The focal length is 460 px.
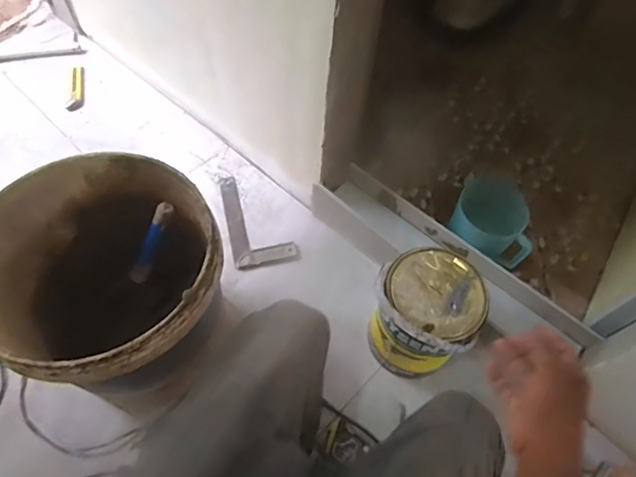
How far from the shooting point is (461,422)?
0.59 m

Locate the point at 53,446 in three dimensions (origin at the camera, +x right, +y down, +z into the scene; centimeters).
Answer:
(-43.1, 34.0, 77.6)

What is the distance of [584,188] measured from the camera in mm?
1093

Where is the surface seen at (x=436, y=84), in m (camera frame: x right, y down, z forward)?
(0.305, -0.394, 1.172)

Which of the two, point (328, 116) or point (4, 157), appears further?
point (4, 157)

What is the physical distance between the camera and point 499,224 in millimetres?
871

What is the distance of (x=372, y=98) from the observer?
1095 mm

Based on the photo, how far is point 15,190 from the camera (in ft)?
2.10

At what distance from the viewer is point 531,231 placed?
102.4 centimetres

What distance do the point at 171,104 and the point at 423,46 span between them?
674mm

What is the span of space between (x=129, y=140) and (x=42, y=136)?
19.6cm

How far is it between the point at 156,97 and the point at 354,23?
713 millimetres

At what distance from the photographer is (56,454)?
2.520ft

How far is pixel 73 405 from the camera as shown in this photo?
811mm

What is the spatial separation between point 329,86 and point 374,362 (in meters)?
0.50

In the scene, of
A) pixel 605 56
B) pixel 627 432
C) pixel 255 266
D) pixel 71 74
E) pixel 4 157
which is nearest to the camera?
pixel 627 432

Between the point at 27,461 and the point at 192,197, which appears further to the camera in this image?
the point at 27,461

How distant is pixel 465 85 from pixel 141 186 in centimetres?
89.1

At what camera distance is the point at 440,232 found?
3.052ft

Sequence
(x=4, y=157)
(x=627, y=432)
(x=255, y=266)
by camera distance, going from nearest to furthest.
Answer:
(x=627, y=432) → (x=255, y=266) → (x=4, y=157)

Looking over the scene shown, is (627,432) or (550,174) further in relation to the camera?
(550,174)

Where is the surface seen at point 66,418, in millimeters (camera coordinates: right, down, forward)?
(-424, 303, 799)

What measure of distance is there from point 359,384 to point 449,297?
0.852ft
